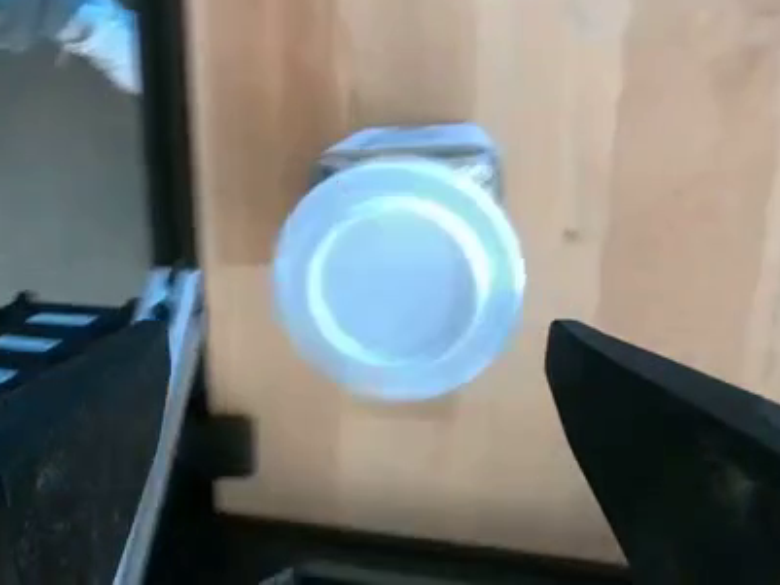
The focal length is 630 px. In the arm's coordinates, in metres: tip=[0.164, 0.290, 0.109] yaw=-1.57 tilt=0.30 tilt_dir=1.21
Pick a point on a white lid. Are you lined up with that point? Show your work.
White lid: pixel (399, 257)
Going straight down, the gripper lands at: (368, 333)
Error right in the picture ≈ 0.005 m
Error up in the picture ≈ 0.014 m
Picture right, in the arm's axes = (cos(yaw), sin(yaw)) = (cos(-1.57), sin(-1.57)) = (0.001, -1.000)
Picture up, in the arm's axes = (-sin(yaw), cos(yaw)) = (1.000, 0.001)
Move = error right · picture right + error up · picture up = 0.005 · (0.001, -1.000) + 0.014 · (1.000, 0.001) = (0.014, -0.005) m
Target = tip + move = (0.164, 0.290) + (0.014, -0.005) = (0.178, 0.285) m
Length of the move = √(0.014² + (-0.005)²) = 0.015 m
Lined up (within 0.02 m)? 0.015 < 0.02, so yes
